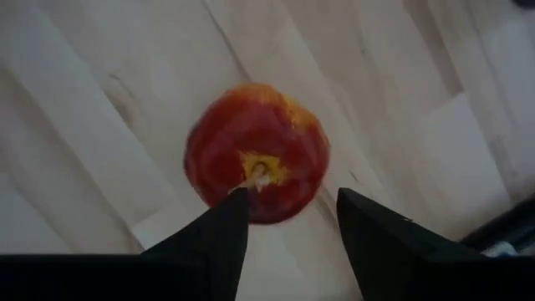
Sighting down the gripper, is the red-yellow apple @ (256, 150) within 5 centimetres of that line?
yep
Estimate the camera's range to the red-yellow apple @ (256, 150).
The camera sees the red-yellow apple @ (256, 150) at a depth of 12.2 centimetres.
